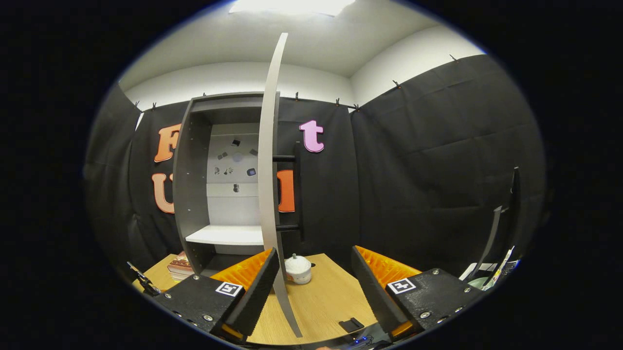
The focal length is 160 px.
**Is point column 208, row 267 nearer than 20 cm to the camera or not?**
No

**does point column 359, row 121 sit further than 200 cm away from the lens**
No

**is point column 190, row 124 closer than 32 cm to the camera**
No

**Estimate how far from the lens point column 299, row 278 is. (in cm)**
58.1

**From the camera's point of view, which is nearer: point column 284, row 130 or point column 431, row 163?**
point column 431, row 163

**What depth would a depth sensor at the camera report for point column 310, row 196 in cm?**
105.5

